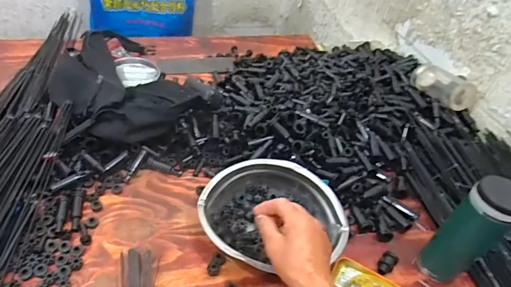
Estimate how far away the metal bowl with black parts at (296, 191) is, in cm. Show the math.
Opposite edges: (197, 216), (346, 216)
True size ~ 23.4 cm
Apparent size = 346 - 197 = 149 px
Focal length ~ 370 px
Distance from the camera = focal length * true size / apparent size = 370 * 23.4 / 149 = 58.1 cm
